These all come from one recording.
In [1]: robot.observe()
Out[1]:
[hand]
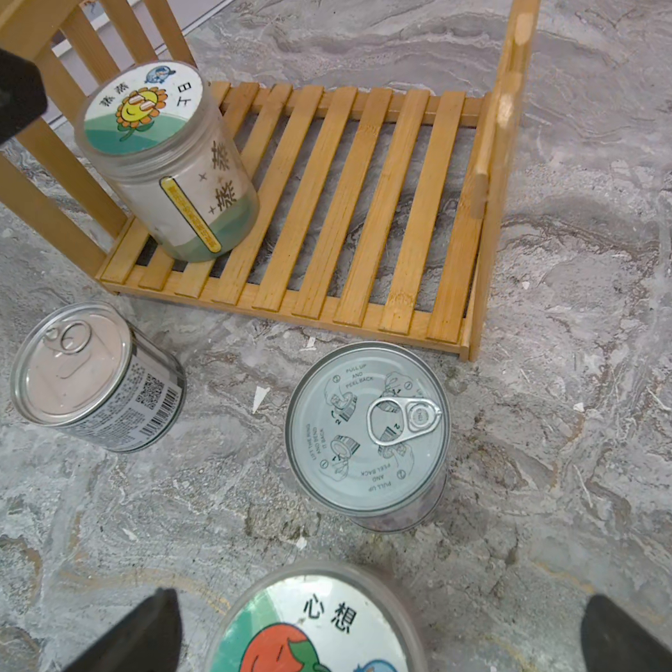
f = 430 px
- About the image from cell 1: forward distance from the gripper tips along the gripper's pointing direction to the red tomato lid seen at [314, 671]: 0.031 metres
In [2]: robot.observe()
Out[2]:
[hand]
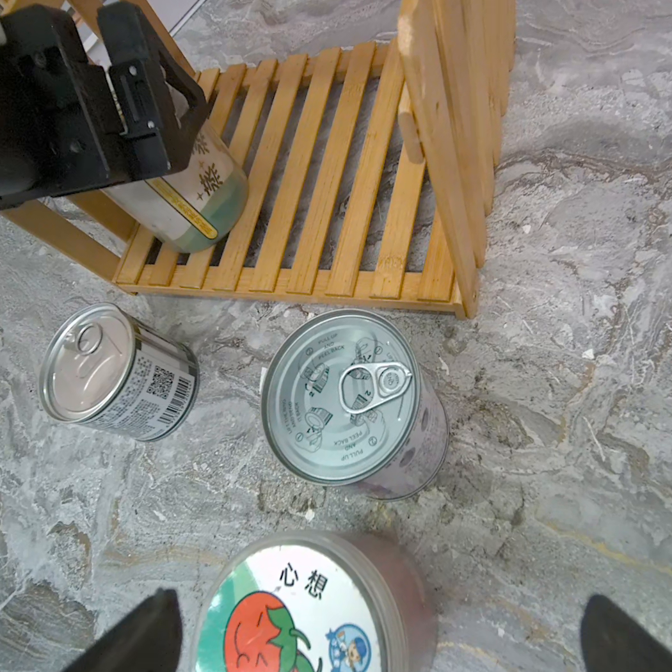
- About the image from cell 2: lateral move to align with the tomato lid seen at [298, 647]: left 0.030 metres
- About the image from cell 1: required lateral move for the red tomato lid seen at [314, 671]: left
